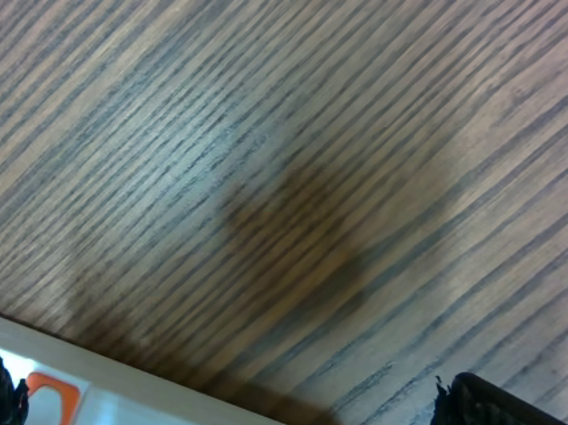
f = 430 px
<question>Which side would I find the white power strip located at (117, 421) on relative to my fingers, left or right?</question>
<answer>left</answer>
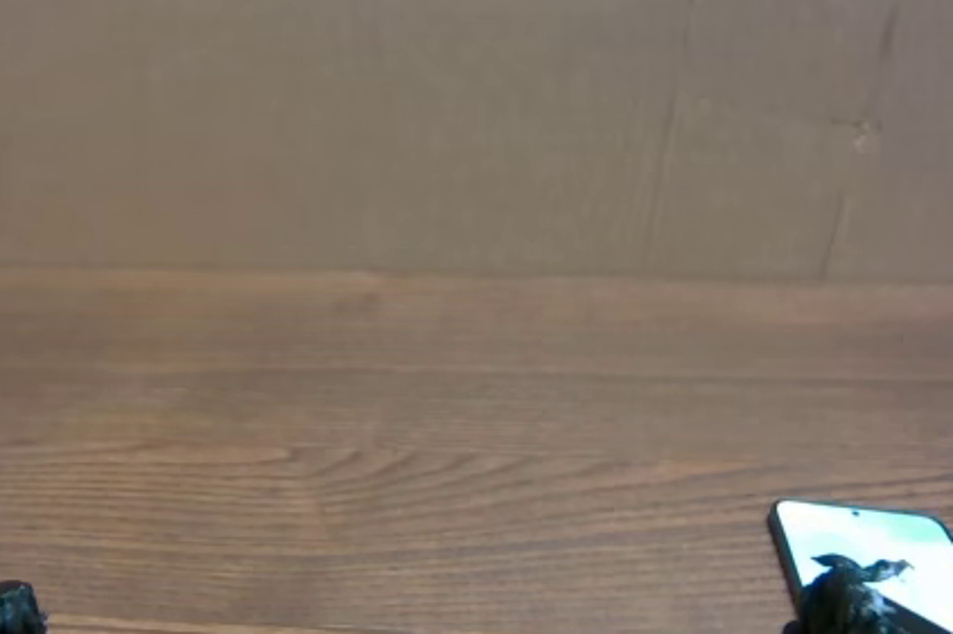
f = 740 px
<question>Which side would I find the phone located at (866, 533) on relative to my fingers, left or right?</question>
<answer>right</answer>
